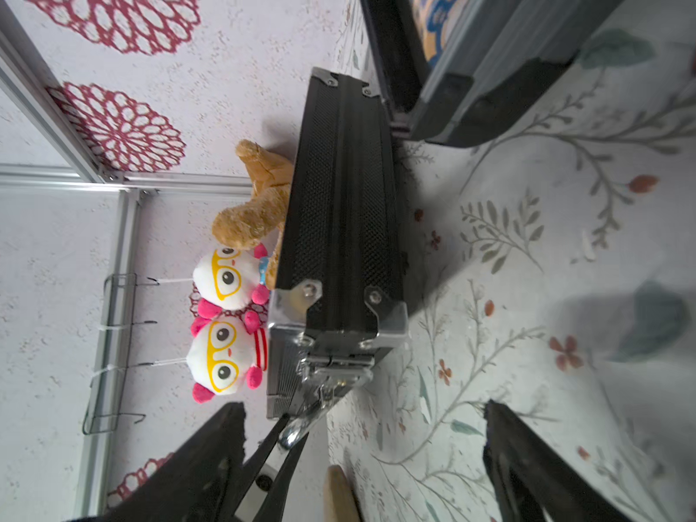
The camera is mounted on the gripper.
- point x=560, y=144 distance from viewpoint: 10.2 centimeters
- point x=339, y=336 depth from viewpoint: 13.8 centimeters
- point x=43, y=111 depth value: 45.0 centimeters
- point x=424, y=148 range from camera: 19.1 centimeters
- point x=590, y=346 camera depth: 9.5 centimeters
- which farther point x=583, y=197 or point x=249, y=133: point x=249, y=133
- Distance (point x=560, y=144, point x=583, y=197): 2.1 centimeters
